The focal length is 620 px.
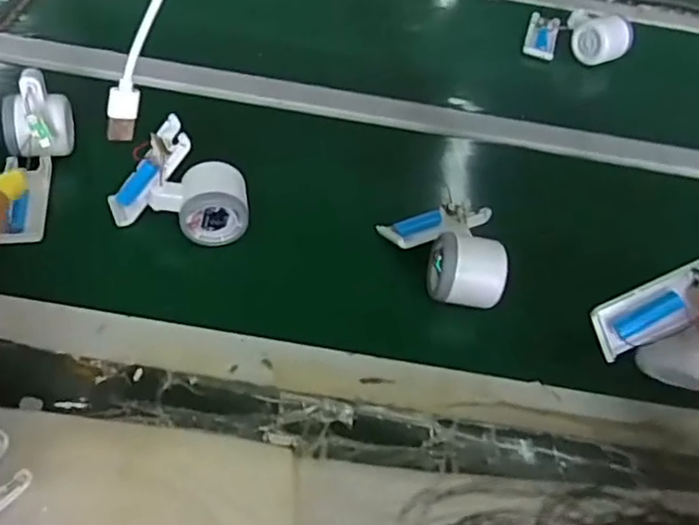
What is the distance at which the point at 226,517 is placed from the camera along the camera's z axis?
0.39 m

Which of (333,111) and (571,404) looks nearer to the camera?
(571,404)

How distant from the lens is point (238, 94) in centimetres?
67.3

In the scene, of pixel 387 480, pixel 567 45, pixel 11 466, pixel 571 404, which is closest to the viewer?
pixel 11 466

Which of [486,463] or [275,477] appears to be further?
[486,463]

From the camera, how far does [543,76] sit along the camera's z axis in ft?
2.81

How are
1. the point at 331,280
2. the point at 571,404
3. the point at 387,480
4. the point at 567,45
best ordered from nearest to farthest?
the point at 387,480, the point at 571,404, the point at 331,280, the point at 567,45

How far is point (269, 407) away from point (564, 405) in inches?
9.03

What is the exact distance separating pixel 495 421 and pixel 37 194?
433 millimetres

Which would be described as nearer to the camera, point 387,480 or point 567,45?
point 387,480

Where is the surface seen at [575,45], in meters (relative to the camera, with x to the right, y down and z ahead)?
(0.296, -0.285, 0.817)

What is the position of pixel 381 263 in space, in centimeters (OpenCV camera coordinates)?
(2.8, 0.0, 55.8)

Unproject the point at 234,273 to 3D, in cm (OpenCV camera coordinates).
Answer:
(-10.9, 1.0, 58.1)

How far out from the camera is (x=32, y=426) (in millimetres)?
401

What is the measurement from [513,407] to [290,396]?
0.17 meters

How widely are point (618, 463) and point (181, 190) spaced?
407mm

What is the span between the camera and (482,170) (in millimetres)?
826

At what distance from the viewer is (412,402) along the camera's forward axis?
1.561ft

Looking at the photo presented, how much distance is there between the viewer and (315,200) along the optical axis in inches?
23.57

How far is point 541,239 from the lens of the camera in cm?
83.5

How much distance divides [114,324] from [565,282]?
0.60 metres

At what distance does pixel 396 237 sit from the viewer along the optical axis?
21.93 inches

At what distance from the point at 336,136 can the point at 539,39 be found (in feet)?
1.20
